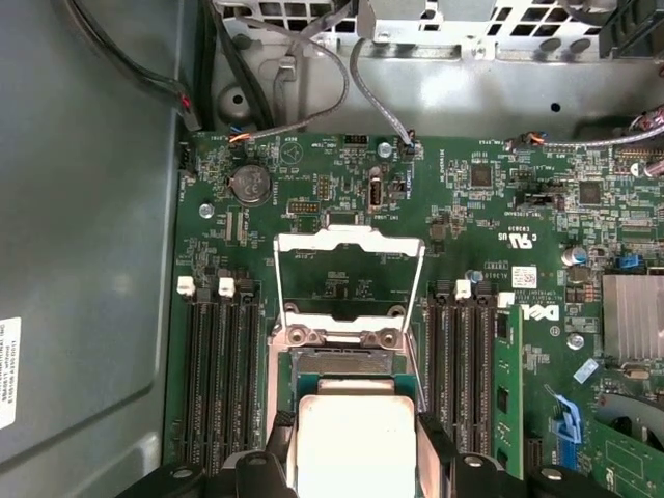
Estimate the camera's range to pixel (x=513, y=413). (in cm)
About 18 cm from the camera.
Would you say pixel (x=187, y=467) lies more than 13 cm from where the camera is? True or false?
False.
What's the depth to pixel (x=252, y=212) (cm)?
I'd say 22 cm.
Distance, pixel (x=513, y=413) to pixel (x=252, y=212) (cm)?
It's about 16 cm.
